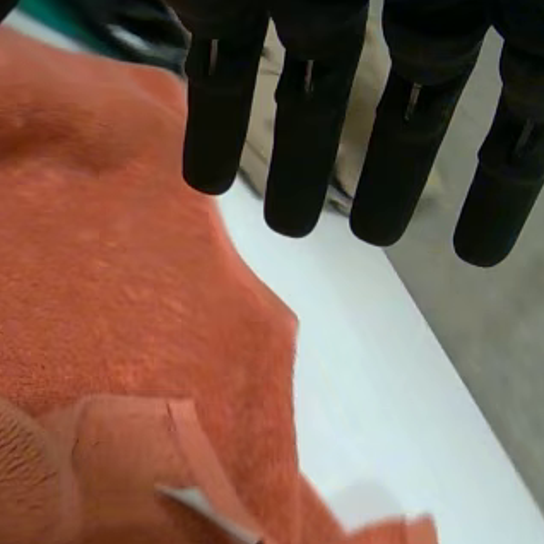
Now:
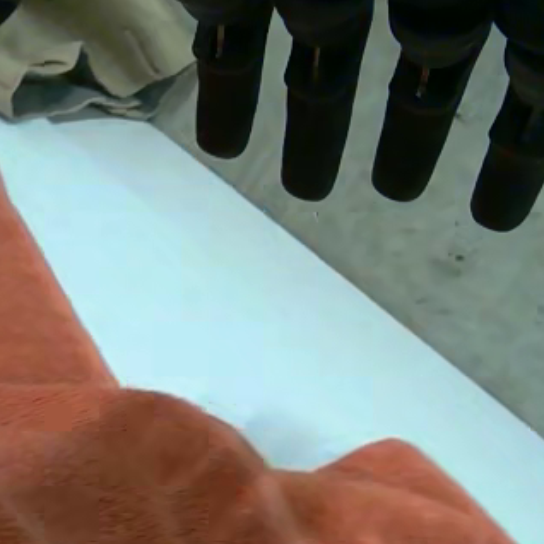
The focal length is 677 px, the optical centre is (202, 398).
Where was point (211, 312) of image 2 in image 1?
[369, 432]
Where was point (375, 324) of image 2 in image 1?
[511, 496]
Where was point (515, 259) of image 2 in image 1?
out of view
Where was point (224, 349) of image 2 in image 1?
[370, 473]
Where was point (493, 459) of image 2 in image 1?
out of view
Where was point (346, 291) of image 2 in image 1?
[494, 454]
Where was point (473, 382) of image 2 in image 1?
out of view
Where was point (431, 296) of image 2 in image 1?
out of view
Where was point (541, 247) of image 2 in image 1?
out of view
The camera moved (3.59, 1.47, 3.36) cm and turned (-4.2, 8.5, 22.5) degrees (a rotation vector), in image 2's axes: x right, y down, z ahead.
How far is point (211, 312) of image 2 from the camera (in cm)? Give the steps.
Match in image 1: (369, 432)
Lens distortion: small
Corrected for the turn = (369, 432) rotated by (4.2, -8.5, -22.5) degrees = (259, 338)
Shift in x = 259 - 211 = 48 px
Pixels from centre = 259 - 202 = 57 px
Depth = (focal length · move right - pixels from centre · move ahead) / shift = (677 · 3.59 - 57 · 3.36) / 48 = (2430.43 - 191.52) / 48 = 2238.91 / 48 = 46.6 cm
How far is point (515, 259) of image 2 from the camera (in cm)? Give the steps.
Match in image 1: out of view, so can't triangulate
Depth by eye ≈ 57.1 cm
